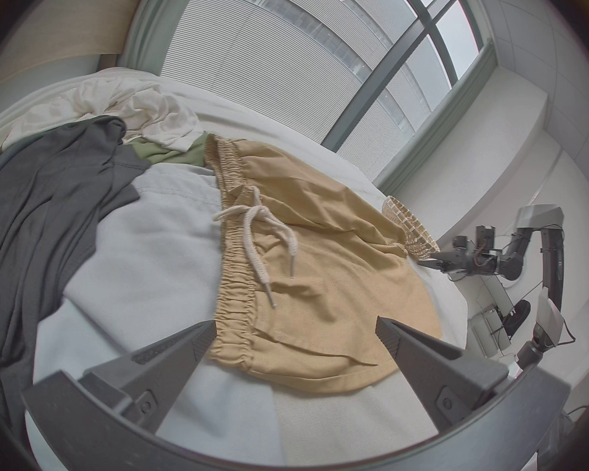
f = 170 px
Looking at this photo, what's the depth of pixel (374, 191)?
39.7 in.
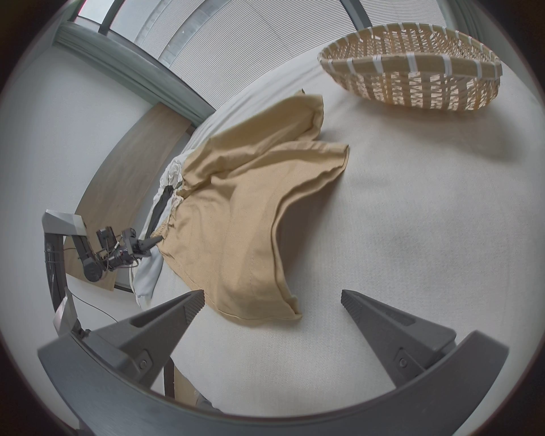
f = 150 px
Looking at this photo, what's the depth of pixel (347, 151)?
5.6 in.
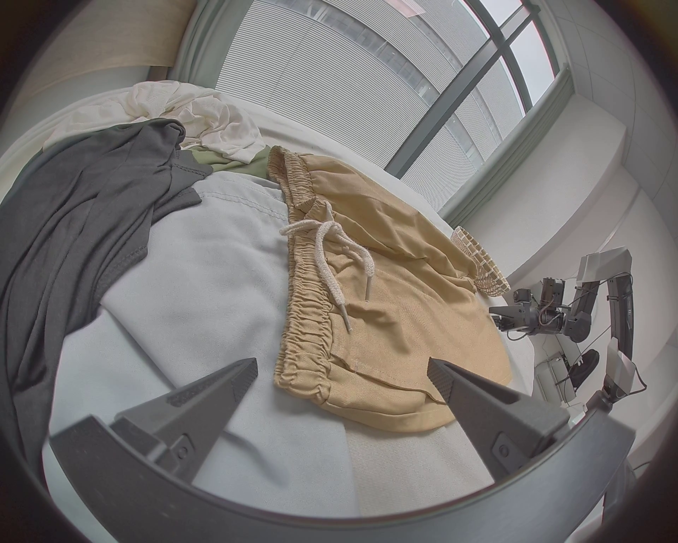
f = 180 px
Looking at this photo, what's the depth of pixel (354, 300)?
5.8 in.
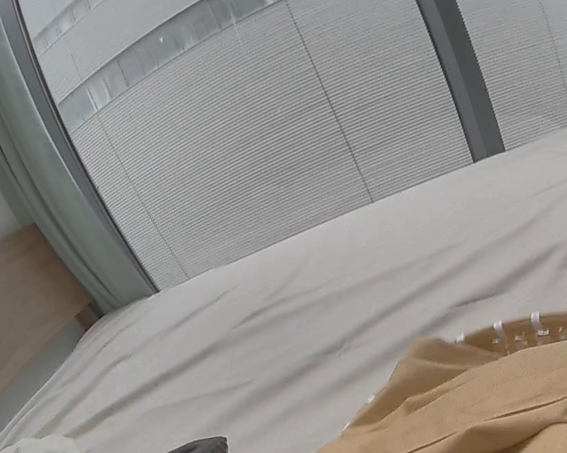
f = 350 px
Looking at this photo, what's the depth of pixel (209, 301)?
36.6 in.
